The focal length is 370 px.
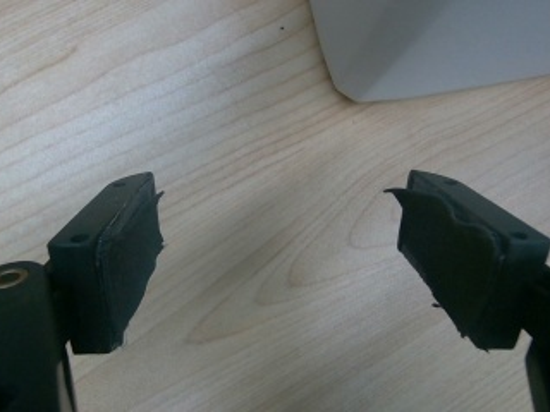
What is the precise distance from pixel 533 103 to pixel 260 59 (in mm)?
127

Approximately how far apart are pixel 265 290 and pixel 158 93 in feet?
0.307

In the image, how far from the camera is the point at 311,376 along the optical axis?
0.501 feet

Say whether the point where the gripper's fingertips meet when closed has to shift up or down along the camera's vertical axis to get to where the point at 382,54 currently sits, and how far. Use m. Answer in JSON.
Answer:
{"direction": "up", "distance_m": 0.045}

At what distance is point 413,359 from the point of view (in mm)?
159

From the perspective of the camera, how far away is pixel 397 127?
6.56 inches

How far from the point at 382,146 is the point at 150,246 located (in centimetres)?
11.0

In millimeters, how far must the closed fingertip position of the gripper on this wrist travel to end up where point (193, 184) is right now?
56

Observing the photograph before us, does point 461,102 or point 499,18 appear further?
point 461,102

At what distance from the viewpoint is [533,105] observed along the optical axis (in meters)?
0.176

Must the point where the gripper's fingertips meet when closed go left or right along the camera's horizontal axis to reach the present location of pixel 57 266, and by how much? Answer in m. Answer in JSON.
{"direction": "left", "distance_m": 0.043}

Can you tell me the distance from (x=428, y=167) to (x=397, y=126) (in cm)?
2.3

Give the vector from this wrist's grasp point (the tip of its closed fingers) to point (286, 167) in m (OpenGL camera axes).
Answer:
(0.005, 0.012, -0.051)

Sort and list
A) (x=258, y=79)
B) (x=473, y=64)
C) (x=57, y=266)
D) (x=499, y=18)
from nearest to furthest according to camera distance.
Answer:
(x=57, y=266) < (x=499, y=18) < (x=473, y=64) < (x=258, y=79)

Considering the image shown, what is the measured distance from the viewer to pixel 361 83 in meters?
0.143

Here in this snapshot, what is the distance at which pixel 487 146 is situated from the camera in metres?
0.171

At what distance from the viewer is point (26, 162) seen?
145 millimetres

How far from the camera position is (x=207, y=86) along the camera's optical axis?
0.516 feet

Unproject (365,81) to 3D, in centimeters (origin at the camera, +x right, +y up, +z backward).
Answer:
(3.4, 4.7, -14.1)

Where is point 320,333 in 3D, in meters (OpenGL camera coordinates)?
(0.019, -0.053, -0.155)

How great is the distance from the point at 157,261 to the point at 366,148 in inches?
3.96

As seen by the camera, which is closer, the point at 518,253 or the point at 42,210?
the point at 518,253

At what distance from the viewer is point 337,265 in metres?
0.158

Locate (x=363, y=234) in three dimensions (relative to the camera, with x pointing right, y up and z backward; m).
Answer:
(0.037, -0.012, -0.161)

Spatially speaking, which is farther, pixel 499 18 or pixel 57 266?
pixel 499 18

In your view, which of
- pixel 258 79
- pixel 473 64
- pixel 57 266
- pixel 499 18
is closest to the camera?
pixel 57 266

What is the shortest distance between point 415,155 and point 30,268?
0.149m
